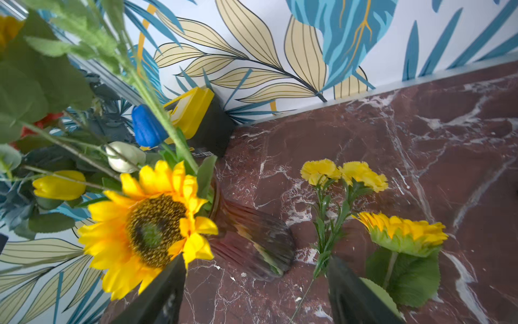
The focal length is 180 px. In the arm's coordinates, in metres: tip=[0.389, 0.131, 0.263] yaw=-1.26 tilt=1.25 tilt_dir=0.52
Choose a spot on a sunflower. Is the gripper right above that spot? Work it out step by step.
Sunflower: pixel (403, 230)
Going straight down, the gripper lands at: (352, 308)
Offset right in the picture ≈ 0.090 m
Offset up in the picture ≈ 0.060 m
Picture right, in the arm's axes = (cos(yaw), sin(yaw)) = (cos(-1.26), sin(-1.26)) = (0.306, -0.952)
Picture up, in the arm's axes = (-sin(yaw), cos(yaw)) = (0.952, 0.306)
Move = offset right × picture right + offset up × picture up = 0.090 × (0.306, -0.952) + 0.060 × (0.952, 0.306) = (0.085, -0.067) m
Target = tip + move = (0.389, 0.131) + (0.085, -0.067) = (0.474, 0.064) m
Distance to move = √(0.085² + (-0.067)²) = 0.108 m
Lined up (within 0.02 m)? 0.108 ≥ 0.02, so no
